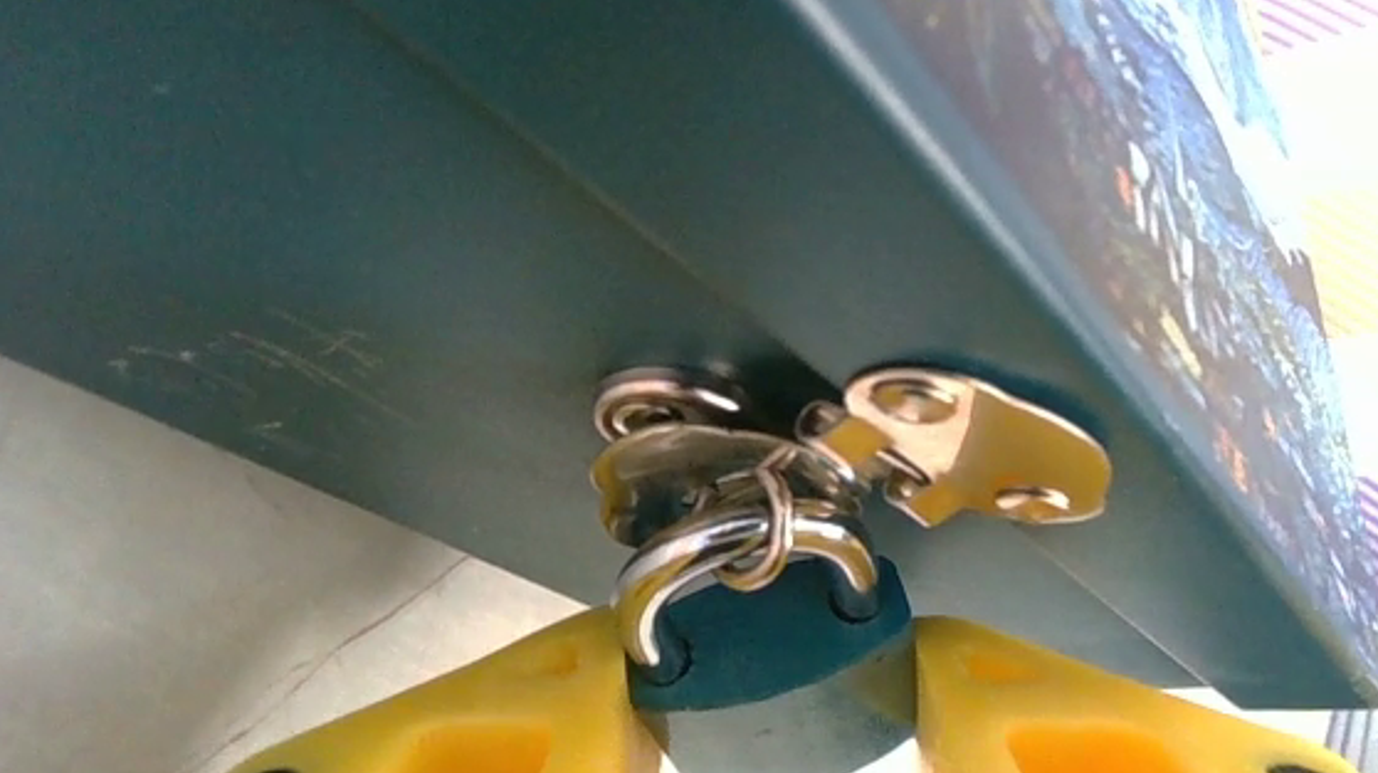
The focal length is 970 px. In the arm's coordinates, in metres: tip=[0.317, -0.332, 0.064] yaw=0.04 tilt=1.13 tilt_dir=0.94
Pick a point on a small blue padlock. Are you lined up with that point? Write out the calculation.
Small blue padlock: at (774, 692)
Where the gripper would land if lowered straight down: (499, 663)
Gap right in the image ≈ -0.014 m, ignoring height (the point only appears right of the landing spot because of the viewpoint)
Gap up in the image ≈ 0.000 m
Image right, in the arm's axes = (cos(yaw), sin(yaw)) = (cos(0.04), sin(0.04)) = (0.999, 0.040)
Image up, in the arm's axes = (-sin(yaw), cos(yaw)) = (-0.040, 0.999)
Move = gap right × image right + gap up × image up = -0.014 × (0.999, 0.040) + 0.000 × (-0.040, 0.999) = (-0.014, -0.001) m
Target = tip + move = (0.317, -0.332) + (-0.014, -0.001) = (0.303, -0.333) m
Length of the move = √((-0.014)² + (-0.001)²) = 0.014 m
Lined up (within 0.02 m)? 0.014 < 0.02, so yes
